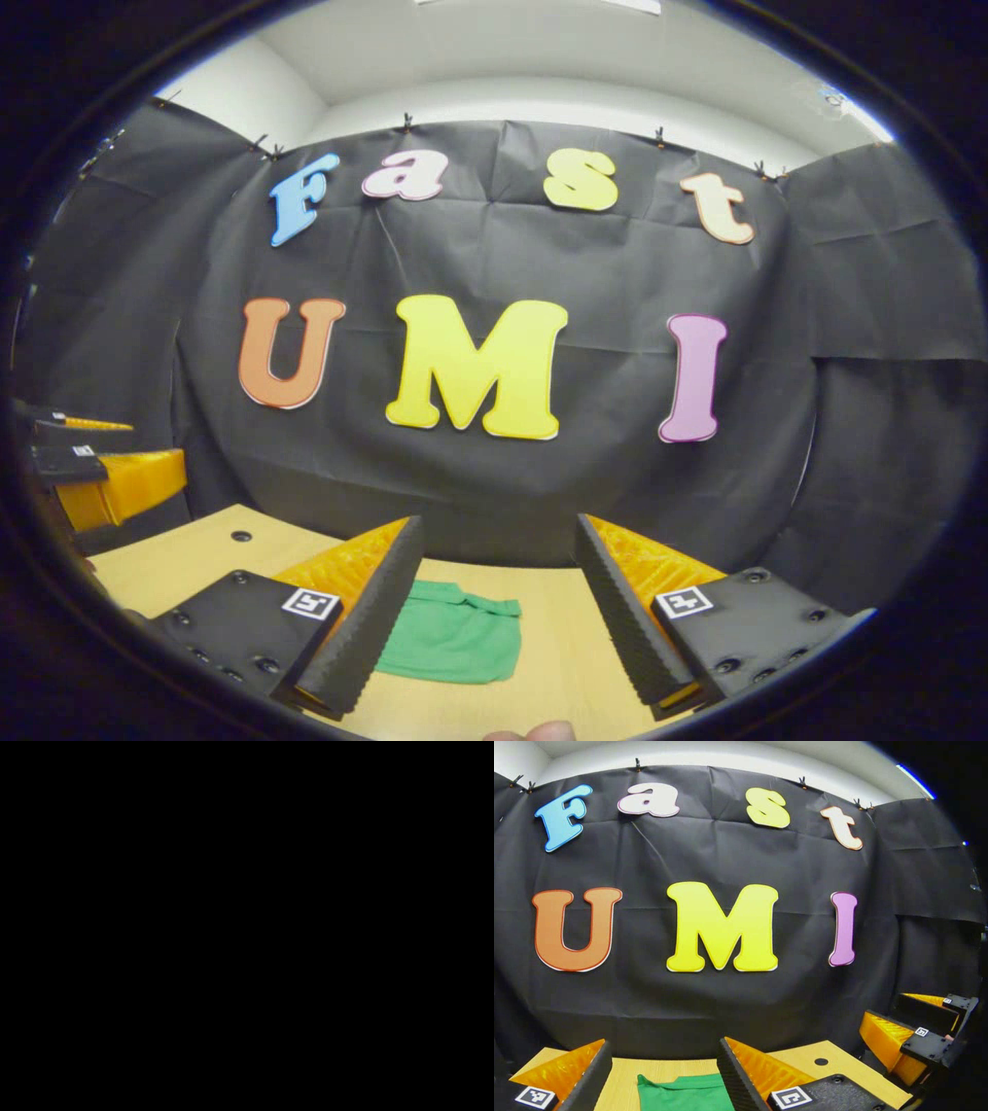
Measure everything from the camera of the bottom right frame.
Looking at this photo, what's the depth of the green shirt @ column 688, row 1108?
about 0.316 m
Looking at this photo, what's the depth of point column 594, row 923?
about 0.535 m
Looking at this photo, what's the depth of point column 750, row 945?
about 0.642 m
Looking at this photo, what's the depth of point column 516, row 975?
about 0.393 m
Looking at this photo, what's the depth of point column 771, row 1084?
about 0.079 m
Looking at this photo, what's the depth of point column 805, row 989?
about 0.680 m
